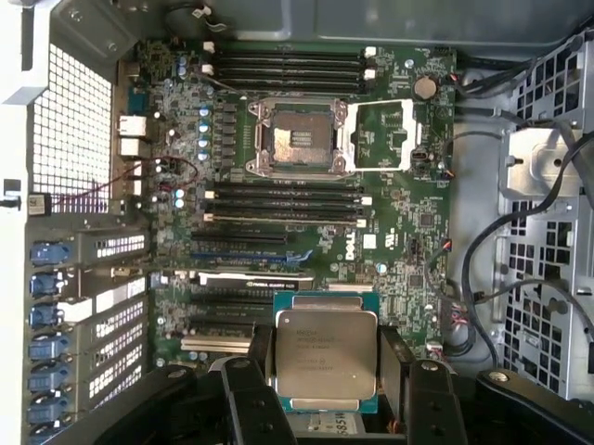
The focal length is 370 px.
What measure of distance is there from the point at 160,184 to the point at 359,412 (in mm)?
274

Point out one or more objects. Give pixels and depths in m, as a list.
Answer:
- cpu (325, 354): 0.156 m
- motherboard (408, 233): 0.351 m

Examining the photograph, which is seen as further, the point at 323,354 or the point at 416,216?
the point at 416,216

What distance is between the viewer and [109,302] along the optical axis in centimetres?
28.5

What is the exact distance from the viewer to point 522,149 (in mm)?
266

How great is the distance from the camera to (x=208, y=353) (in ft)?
1.145

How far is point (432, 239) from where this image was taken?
0.352 meters

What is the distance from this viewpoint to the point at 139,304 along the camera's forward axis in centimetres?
33.7

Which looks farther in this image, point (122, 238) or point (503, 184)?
point (122, 238)

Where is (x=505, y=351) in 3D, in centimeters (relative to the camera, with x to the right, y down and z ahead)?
(20.3, 12.2, 35.5)

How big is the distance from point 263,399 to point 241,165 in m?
0.281

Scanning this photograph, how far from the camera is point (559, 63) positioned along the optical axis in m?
0.295

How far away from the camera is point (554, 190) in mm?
261

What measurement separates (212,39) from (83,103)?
136 mm

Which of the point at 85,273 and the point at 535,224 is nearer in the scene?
the point at 85,273

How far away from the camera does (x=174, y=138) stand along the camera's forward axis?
34.8 centimetres

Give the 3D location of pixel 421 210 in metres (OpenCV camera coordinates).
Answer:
(0.119, -0.015, 0.351)

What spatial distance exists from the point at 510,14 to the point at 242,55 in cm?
23.0
